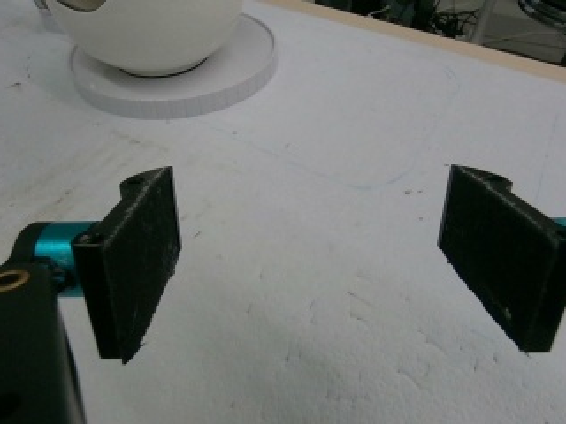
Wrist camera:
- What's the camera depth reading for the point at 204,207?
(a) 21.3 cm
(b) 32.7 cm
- a
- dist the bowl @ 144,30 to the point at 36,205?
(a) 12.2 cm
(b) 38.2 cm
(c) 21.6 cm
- a
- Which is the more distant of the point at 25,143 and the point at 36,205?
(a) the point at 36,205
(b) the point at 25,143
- b
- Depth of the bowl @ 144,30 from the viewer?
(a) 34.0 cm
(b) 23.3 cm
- b
